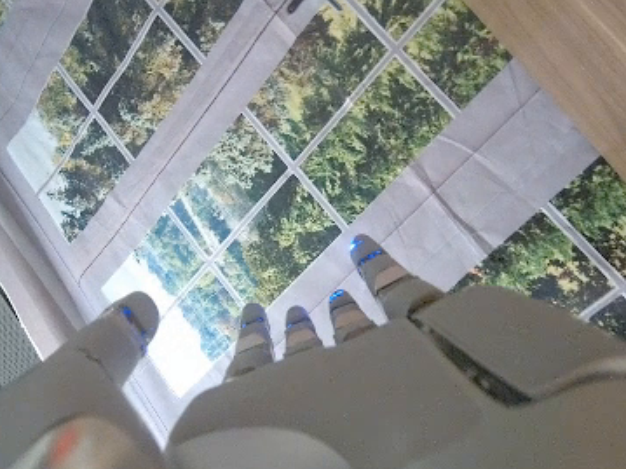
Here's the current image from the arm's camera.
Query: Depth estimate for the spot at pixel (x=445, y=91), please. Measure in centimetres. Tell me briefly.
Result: I'd say 52.7 cm.
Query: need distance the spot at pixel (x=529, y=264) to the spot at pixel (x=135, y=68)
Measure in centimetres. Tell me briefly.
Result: I'd say 65.0 cm.
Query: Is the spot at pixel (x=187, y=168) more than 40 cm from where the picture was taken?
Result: Yes
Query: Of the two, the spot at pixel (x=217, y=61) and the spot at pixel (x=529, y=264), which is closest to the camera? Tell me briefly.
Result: The spot at pixel (x=529, y=264) is the nearer one.
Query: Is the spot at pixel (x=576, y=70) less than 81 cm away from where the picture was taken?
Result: Yes
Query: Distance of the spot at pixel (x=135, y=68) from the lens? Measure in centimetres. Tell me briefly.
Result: I'd estimate 64.3 cm.
